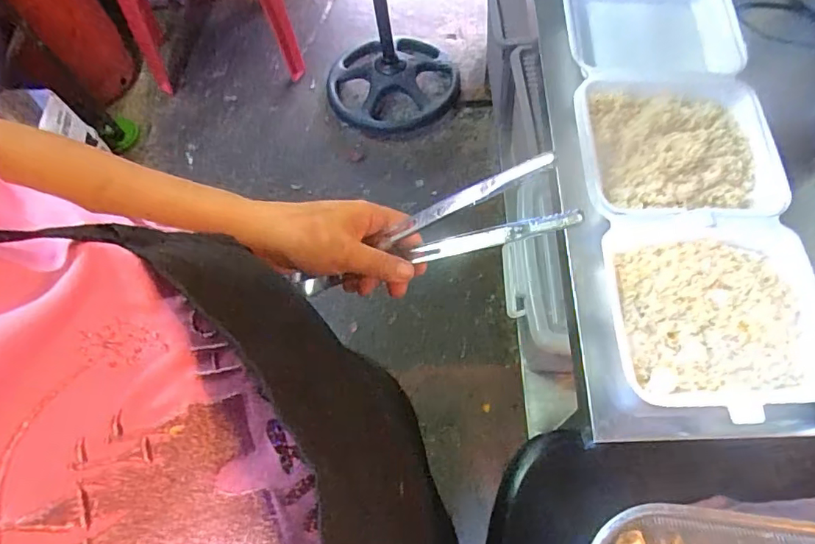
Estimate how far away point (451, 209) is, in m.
0.405
